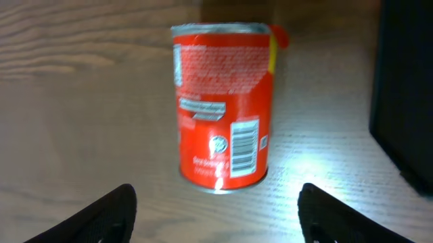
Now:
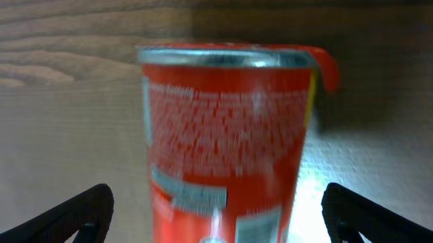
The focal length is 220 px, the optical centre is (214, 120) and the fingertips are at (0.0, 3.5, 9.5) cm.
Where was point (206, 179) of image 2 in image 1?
[213, 98]
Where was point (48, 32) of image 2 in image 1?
[96, 28]
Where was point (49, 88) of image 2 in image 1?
[96, 71]
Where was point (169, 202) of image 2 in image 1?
[192, 116]
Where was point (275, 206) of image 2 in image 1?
[255, 119]
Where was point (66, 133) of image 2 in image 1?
[108, 105]
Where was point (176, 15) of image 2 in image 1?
[190, 11]
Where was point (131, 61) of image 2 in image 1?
[158, 46]
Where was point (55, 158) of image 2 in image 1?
[99, 127]
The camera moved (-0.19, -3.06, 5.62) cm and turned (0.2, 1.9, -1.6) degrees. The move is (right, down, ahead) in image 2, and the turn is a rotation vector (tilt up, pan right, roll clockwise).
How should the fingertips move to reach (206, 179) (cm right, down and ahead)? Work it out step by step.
Match in image 1: (213, 98)
Lens distortion: small
Without the rotation = (213, 98) rotated by (-0.2, -1.9, 1.6) degrees = (206, 99)
Disparity in y = 99 − 179 = -80 px
Pixels from centre = 99 − 120 = -21 px
Depth = (focal length × move down − pixels from centre × move ahead) ÷ disparity = (220 × (-3.06) − (-21) × 5.62) ÷ (-80) = (-673.2 − (-118.02)) ÷ (-80) = -555.18 ÷ (-80) = 6.9 cm
Right of the camera = (x − centre x) × depth ÷ focal length = (206 − 214) × 6.9 ÷ 220 = -0.3 cm
Down from the camera = (y − centre y) × depth ÷ focal length = (179 − 120) × 6.9 ÷ 220 = 1.9 cm
Offset = (right, down, depth) − fingertips = (-0.3, 1.9, 6.9) − (0.0, 3.5, 9.5) = (-0.3, -1.6, -2.6) cm
Between the fingers? no
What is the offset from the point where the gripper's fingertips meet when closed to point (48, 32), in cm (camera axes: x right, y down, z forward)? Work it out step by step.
Match in image 1: (96, 28)
Lens distortion: small
Without the rotation = (96, 28) rotated by (-0.2, -1.9, 1.6) degrees = (89, 24)
Disparity in x = 89 − 48 = 41 px
Pixels from centre = 89 − 214 = -125 px
Depth = (focal length × move right − pixels from centre × move ahead) ÷ disparity = (220 × (-0.19) − (-125) × 5.62) ÷ 41 = (-41.8 − (-702.5)) ÷ 41 = 660.7 ÷ 41 = 16.1 cm
Right of the camera ≈ -12.3 cm
Down from the camera ≈ -6.6 cm
Offset = (right, down, depth) − fingertips = (-12.3, -6.6, 16.1) − (0.0, 3.5, 9.5) = (-12.3, -10.1, 6.6) cm
Between the fingers? no
